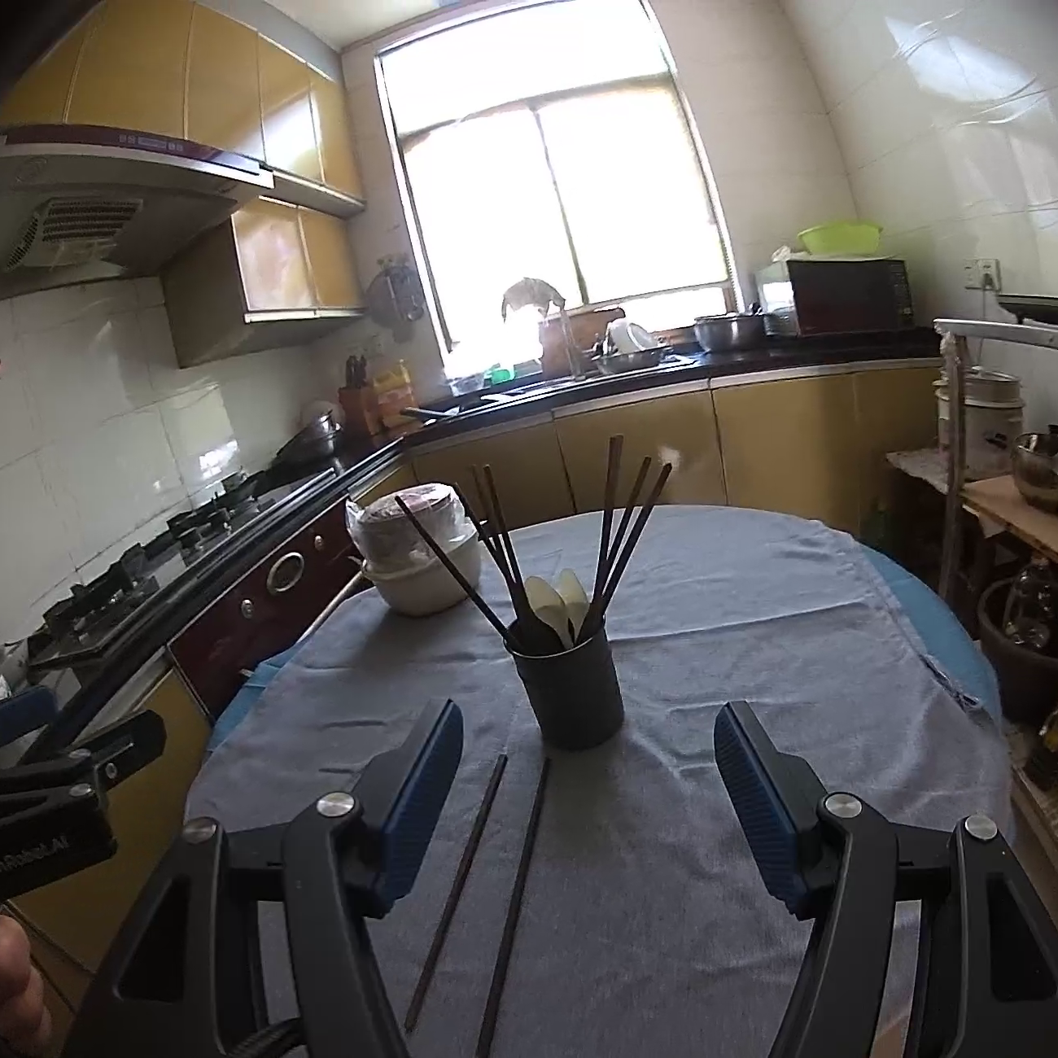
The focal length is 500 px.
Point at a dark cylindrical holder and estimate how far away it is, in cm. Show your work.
Position in the image: (573, 688)
Edge pixels: (531, 706), (617, 679)
Span in pixels = √((617 - 531)² + (706 - 679)²) = 90 px
Real span ≈ 7.2 cm
Distance = focal length · real span / span in pixels = 500 · 7.2 / 90 = 40.0 cm
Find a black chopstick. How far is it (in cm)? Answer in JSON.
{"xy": [496, 776], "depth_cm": 38.8}
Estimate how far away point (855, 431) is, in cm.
124.1
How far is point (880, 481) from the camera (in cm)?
129.4
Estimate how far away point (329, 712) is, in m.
0.520
